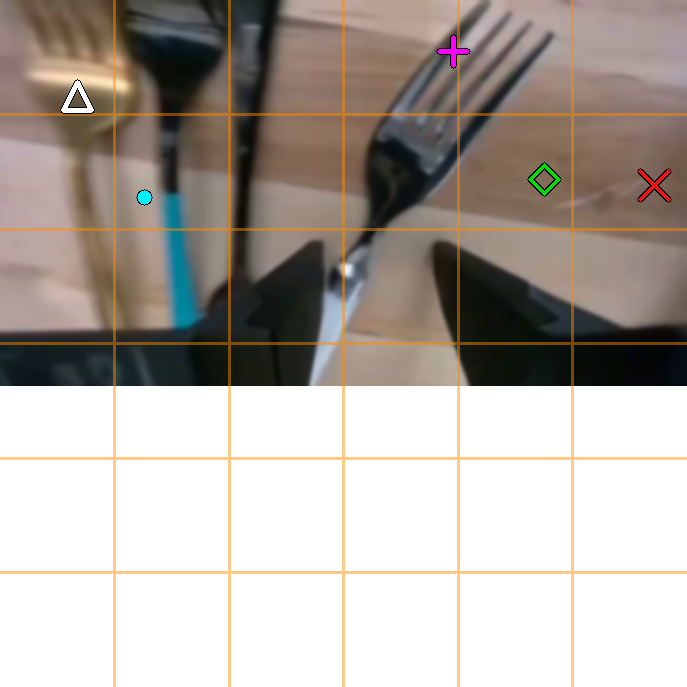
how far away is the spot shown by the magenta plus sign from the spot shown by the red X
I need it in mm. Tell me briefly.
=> Around 75 mm, point to point.
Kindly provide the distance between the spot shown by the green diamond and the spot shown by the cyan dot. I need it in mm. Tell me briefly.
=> It comes to 128 mm.
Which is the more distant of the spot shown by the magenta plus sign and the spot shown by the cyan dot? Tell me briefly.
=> My answer is the spot shown by the cyan dot.
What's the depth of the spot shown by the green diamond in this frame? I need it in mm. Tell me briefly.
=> I'd estimate 105 mm.
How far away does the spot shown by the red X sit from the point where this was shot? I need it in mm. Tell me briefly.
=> Roughly 104 mm.
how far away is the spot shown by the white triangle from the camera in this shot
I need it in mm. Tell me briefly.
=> I'd say 100 mm.
